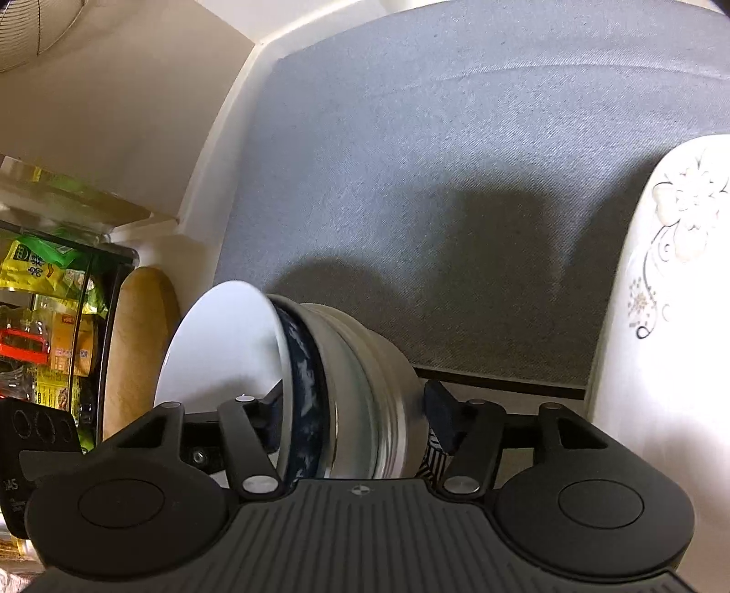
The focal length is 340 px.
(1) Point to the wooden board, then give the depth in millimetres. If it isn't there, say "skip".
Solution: <136, 346>, 369 millimetres
